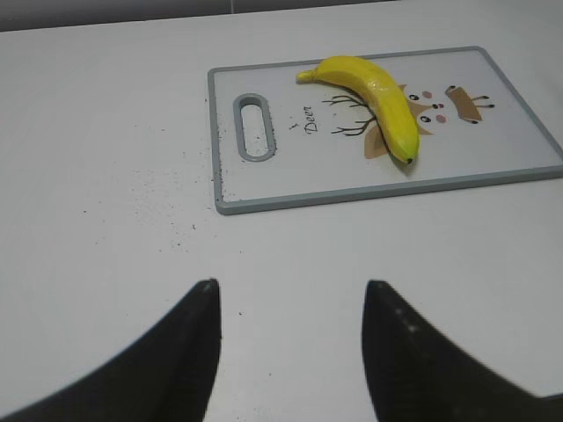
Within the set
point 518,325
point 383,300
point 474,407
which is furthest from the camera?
point 518,325

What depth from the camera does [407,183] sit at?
0.42 metres

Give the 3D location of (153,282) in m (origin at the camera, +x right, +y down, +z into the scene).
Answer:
(-0.111, 0.072, 0.370)

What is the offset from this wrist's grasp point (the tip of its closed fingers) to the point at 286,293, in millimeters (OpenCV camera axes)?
(0, 46, 239)

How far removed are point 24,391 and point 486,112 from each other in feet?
1.66

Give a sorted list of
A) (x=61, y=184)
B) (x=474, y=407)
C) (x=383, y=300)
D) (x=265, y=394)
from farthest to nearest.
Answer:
(x=61, y=184), (x=265, y=394), (x=383, y=300), (x=474, y=407)

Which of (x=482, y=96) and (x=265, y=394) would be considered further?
(x=482, y=96)

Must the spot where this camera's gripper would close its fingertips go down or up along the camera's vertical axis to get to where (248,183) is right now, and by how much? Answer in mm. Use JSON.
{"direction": "up", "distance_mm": 48}

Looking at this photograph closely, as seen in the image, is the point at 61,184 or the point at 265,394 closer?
the point at 265,394

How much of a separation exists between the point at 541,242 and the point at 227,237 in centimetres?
27.7

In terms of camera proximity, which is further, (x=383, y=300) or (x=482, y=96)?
(x=482, y=96)

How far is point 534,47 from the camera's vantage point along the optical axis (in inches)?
21.94

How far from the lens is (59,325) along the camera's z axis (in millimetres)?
350

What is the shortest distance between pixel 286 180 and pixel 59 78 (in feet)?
1.13

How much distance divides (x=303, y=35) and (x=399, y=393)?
22.59 inches

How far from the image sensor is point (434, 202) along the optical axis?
0.41 metres

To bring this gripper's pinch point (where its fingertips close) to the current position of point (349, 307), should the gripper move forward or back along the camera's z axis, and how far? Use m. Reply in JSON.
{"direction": "forward", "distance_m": 0.229}

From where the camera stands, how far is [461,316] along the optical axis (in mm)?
341

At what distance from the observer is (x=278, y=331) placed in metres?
0.34

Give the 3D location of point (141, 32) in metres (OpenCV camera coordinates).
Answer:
(-0.203, -0.236, 0.619)

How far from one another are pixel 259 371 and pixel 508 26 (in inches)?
21.72

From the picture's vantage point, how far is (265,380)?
317 mm

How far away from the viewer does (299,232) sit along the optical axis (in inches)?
15.63

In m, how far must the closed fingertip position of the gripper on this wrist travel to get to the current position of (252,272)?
0.26

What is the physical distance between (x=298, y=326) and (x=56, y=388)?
184 mm

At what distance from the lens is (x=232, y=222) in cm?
40.6

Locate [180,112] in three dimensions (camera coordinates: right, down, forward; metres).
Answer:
(-0.121, -0.102, 0.509)
